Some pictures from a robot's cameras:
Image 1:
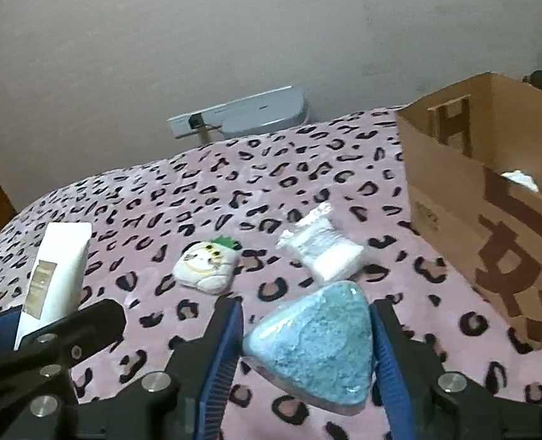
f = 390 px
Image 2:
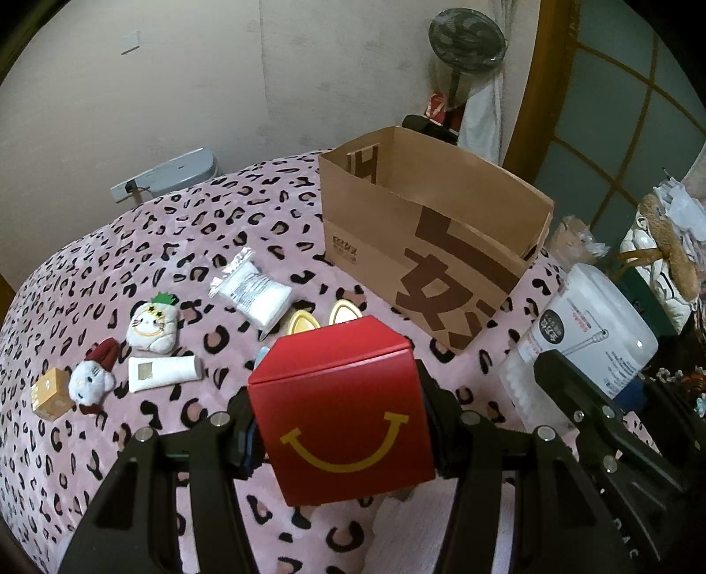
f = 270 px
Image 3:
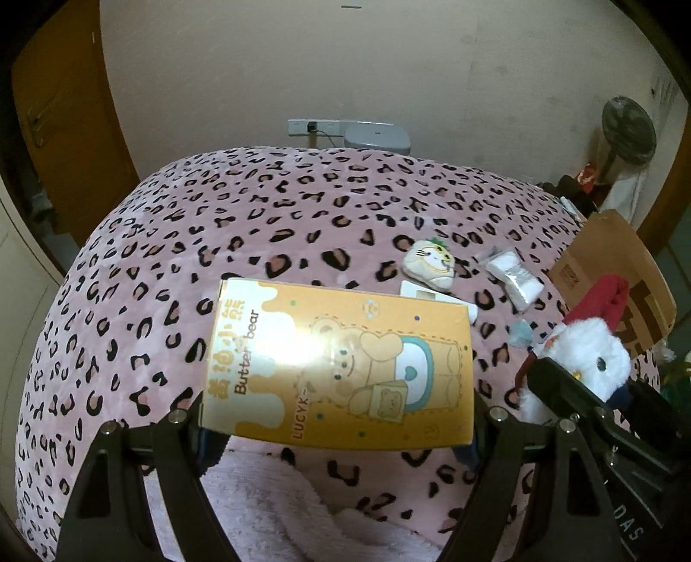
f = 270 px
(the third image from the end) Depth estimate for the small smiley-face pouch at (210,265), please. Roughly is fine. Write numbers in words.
Forty-six centimetres.
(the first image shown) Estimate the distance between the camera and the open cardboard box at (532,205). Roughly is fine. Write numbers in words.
Twenty-three centimetres.
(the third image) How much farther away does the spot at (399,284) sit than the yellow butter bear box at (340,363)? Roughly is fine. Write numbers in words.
Twenty-eight centimetres.
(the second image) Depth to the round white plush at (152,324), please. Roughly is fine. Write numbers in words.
Twenty-seven centimetres.
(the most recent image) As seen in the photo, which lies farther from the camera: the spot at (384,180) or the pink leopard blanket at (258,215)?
The spot at (384,180).
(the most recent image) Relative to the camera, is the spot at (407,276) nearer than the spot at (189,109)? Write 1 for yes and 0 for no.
1
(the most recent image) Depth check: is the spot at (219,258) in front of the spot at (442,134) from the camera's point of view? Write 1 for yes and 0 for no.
1
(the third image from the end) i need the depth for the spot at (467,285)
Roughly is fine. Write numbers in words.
Thirty-six centimetres.
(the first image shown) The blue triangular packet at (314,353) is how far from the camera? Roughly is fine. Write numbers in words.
Ten centimetres.
